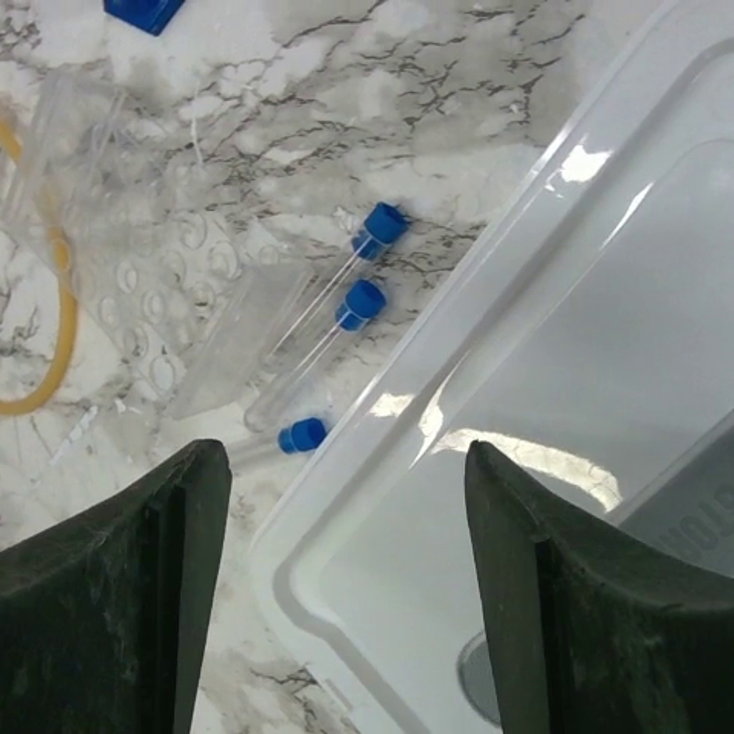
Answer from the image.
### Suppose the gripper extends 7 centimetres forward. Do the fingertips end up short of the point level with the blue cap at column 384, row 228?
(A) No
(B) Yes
(B)

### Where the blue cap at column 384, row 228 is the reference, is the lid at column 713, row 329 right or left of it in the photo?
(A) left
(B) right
(B)

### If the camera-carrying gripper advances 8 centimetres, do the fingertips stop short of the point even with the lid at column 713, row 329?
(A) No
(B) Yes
(A)

